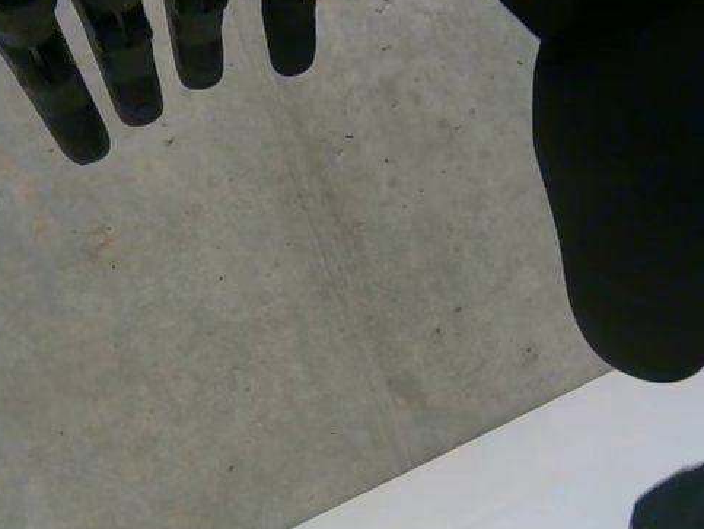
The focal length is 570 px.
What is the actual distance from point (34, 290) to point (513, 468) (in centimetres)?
57.6

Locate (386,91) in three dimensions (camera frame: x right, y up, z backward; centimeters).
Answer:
(4.3, 22.1, -74.6)

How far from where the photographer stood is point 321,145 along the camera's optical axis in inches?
28.29

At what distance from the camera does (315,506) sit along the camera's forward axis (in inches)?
27.56

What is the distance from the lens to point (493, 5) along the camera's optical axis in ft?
2.607

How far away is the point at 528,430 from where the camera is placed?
0.734m

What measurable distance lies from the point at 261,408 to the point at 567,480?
346mm

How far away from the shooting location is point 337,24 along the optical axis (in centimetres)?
72.9

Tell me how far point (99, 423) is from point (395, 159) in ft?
1.585

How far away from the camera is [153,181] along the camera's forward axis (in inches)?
25.90

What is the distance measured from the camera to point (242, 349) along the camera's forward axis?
0.682 meters

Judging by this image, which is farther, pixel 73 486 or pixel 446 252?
pixel 446 252

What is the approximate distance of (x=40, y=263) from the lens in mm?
619

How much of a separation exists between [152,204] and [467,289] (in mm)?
414

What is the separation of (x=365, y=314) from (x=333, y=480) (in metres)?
0.213

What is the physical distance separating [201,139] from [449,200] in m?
0.326

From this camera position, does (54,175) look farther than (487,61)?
No

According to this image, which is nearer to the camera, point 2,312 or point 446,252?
point 2,312

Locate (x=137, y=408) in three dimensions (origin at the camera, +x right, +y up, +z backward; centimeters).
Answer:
(-25.0, -16.9, -64.4)

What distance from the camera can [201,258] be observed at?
67.1 cm

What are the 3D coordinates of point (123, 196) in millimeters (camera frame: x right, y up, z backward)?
(-265, 80, -647)
